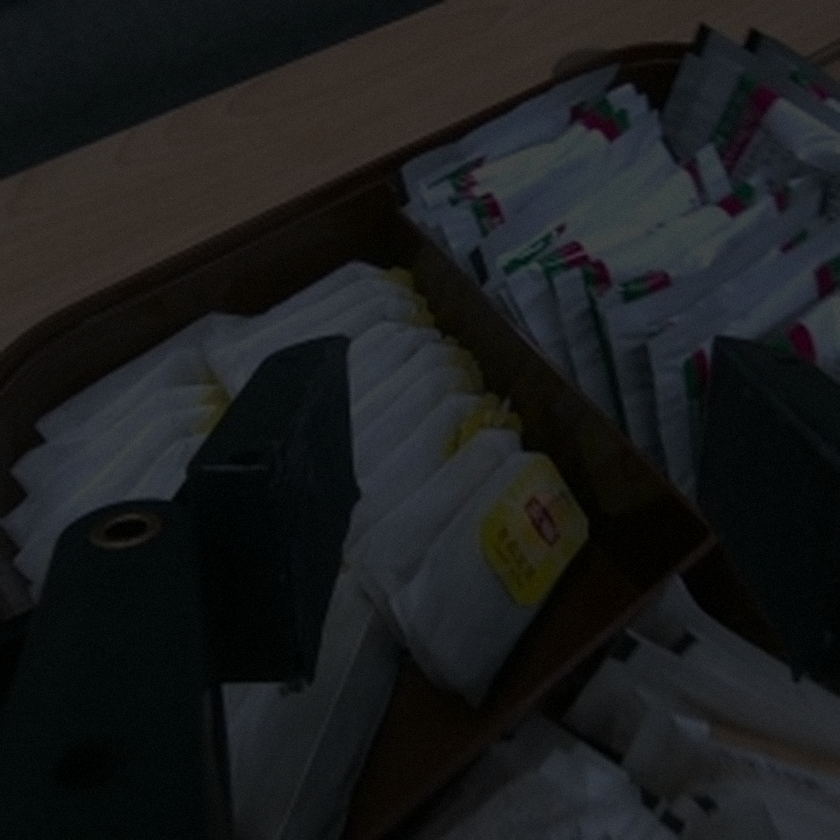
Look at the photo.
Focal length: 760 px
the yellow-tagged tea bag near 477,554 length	2.3 in.
